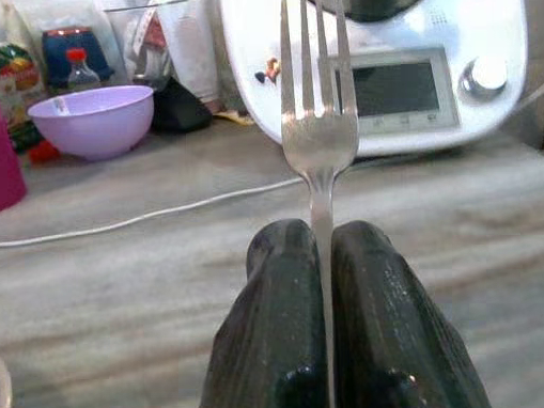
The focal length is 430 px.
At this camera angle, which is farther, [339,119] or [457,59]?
[457,59]

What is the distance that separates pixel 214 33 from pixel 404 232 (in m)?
0.43

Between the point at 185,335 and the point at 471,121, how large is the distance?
0.32 metres

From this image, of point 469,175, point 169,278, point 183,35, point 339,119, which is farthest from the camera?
point 183,35

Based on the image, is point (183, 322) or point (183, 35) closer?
point (183, 322)

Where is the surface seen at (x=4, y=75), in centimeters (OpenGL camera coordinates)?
(-32.0, 15.4, -53.2)

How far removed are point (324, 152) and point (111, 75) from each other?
0.57m

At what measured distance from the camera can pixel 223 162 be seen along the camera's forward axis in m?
0.47

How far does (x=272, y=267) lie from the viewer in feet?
0.24

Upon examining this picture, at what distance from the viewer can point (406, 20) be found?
1.401ft

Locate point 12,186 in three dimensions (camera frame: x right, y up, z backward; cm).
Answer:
(-24.9, 1.7, -42.3)

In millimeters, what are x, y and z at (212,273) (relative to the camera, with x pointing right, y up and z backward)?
(-39, -45, -283)

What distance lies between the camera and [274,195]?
0.38m

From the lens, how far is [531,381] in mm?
185

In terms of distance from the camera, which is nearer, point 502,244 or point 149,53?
point 502,244

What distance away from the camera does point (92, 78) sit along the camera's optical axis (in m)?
0.59

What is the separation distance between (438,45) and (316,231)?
1.241 ft

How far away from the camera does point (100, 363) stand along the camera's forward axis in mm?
221

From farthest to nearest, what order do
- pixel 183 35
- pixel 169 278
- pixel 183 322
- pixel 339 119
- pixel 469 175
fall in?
1. pixel 183 35
2. pixel 469 175
3. pixel 169 278
4. pixel 183 322
5. pixel 339 119

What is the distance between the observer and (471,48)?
16.29 inches

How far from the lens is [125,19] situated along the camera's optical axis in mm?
590

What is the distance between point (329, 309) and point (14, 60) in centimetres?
59.9

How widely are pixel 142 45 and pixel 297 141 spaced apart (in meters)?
0.54
